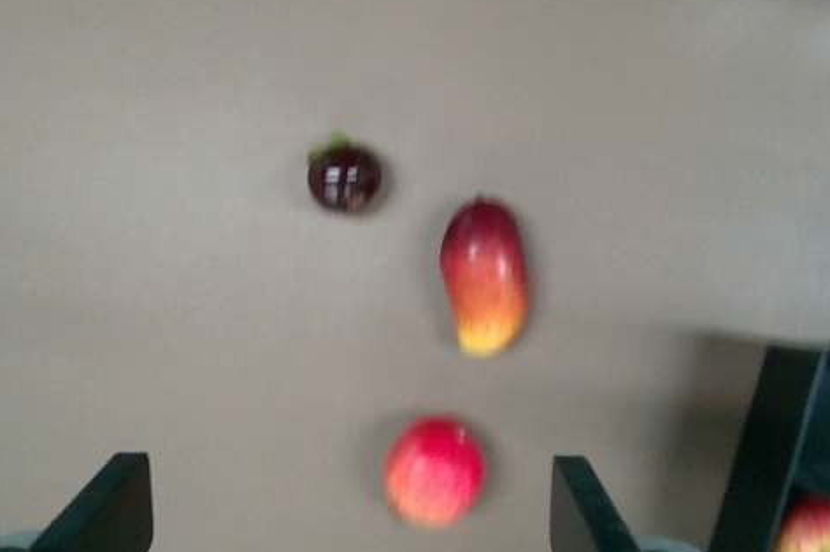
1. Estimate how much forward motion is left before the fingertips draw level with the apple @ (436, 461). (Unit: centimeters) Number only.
33
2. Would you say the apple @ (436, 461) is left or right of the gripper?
right
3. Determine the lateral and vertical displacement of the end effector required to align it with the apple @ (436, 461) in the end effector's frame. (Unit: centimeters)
4 right, 14 down
